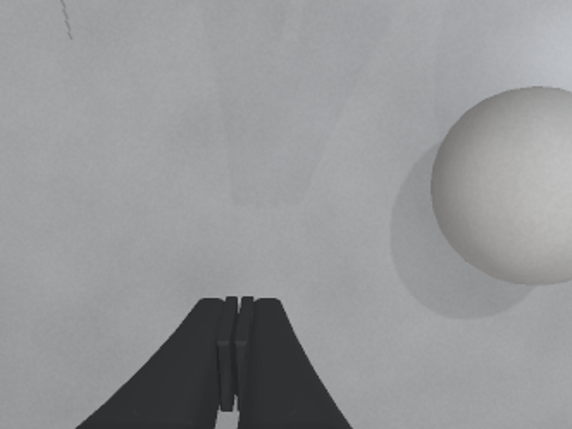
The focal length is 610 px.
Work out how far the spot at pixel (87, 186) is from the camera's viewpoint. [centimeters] 14.2 cm.
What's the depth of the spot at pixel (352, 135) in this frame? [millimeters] 140 mm.
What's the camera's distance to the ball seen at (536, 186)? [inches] 4.1 in.
